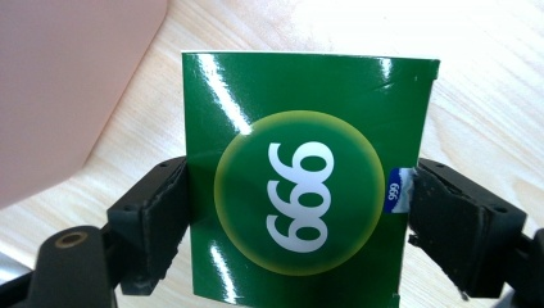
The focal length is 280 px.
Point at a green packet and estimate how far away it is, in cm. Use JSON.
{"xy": [304, 121], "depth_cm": 8.1}
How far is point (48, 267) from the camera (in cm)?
5.4
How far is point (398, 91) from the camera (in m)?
0.08
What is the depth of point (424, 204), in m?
0.08
